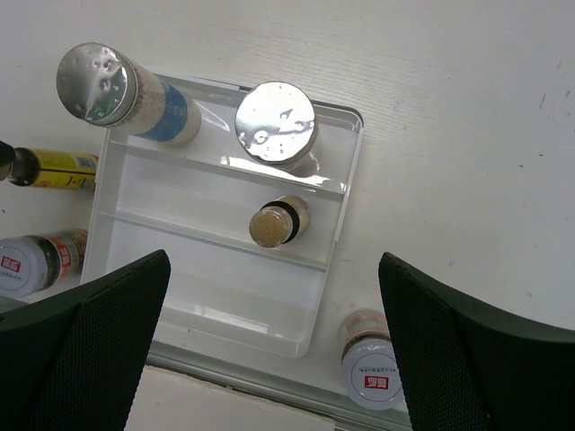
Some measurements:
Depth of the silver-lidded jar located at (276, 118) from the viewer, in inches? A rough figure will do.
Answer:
about 10 inches
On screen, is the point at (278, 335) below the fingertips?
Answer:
yes
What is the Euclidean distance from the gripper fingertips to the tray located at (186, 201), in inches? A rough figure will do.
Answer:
about 11 inches
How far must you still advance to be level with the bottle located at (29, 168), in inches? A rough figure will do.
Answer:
about 6 inches
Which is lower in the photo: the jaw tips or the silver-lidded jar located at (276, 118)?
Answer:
the jaw tips
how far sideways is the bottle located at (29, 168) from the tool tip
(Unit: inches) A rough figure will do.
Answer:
left 9 inches
